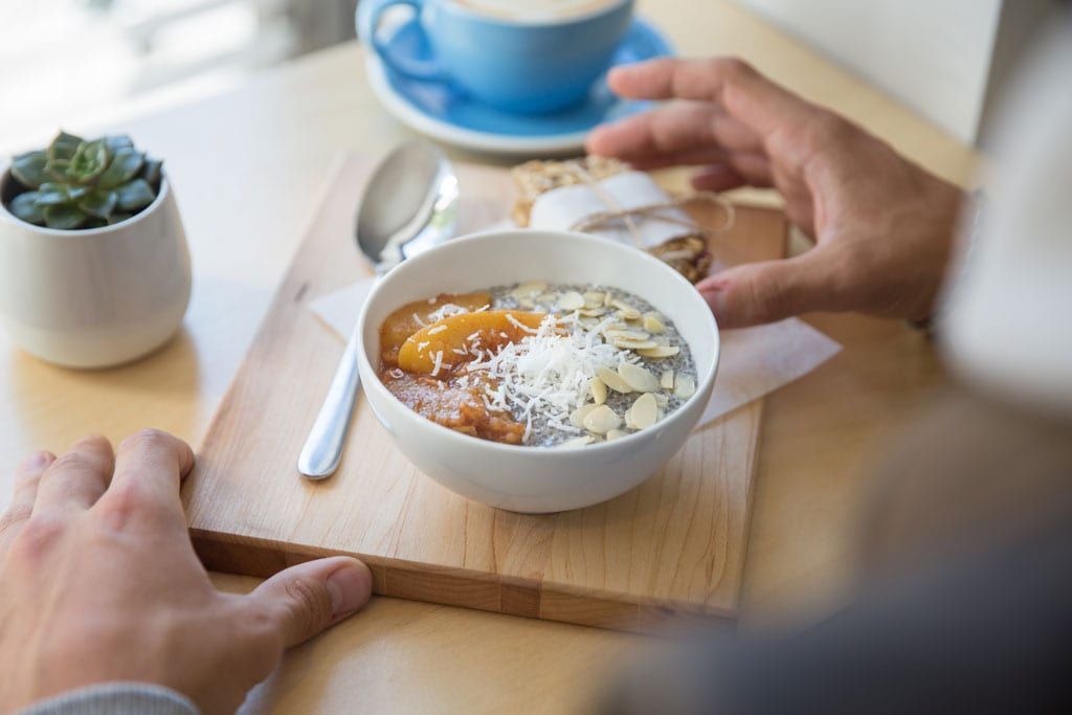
Judging by the image, how wide do you think the chia pudding bowl located at (538, 364) is?

About 13.3cm.

Which one's further back, the chia pudding bowl located at (538, 364) or the metal spoon?

The metal spoon.

Pick the larger object: the white napkin or the twine bow.

The white napkin.

Please report the distance between the lens and the white bowl located at (516, 462).

About 56.7cm.

What depth would a depth sensor at the camera report for the white napkin?

About 68.8cm.

Quick one: is the white bowl located at (516, 462) under 30cm wide?

Yes.

